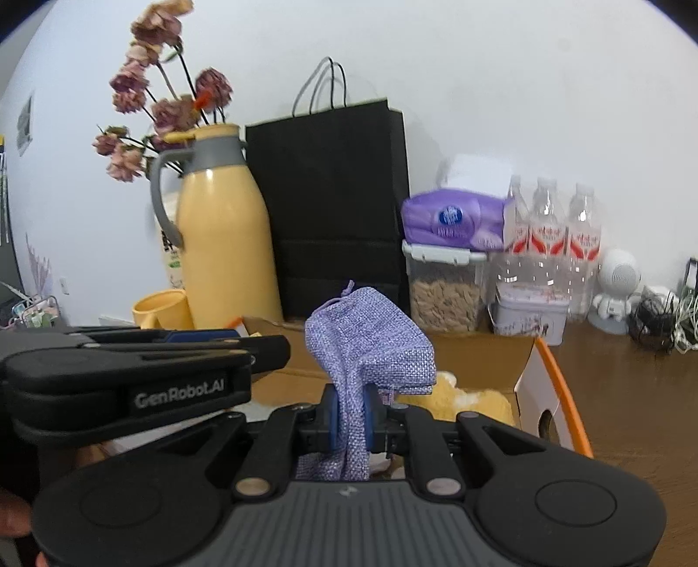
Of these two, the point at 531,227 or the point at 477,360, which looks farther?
the point at 531,227

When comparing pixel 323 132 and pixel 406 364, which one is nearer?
pixel 406 364

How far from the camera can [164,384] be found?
0.086m

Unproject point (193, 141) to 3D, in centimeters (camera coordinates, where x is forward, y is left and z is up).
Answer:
(34.7, 20.6, 22.9)

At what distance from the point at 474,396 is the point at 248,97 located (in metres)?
0.653

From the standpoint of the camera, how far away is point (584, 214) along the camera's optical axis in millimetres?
392

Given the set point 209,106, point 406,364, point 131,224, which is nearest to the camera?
point 406,364

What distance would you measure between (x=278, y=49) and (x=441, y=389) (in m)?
0.649

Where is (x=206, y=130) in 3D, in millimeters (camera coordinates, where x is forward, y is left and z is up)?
(344, 188, 241)

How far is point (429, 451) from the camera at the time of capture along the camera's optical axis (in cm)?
7.0

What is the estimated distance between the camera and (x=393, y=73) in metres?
0.431

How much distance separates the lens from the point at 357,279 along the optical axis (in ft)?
1.584

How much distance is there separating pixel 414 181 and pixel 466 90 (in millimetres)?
185

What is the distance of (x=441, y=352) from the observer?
0.315 metres

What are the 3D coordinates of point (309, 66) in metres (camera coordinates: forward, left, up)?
(0.465, 0.075, 0.457)

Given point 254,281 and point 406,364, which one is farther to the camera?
point 254,281

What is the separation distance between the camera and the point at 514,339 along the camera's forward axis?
0.287 meters

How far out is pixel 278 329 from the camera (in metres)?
0.360

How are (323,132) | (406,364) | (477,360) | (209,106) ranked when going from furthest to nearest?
(323,132), (209,106), (477,360), (406,364)

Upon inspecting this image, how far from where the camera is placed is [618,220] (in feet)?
1.289

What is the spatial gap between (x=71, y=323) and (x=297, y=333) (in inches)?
64.93

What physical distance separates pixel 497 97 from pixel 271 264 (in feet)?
1.466

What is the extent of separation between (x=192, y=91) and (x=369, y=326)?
49.1 cm
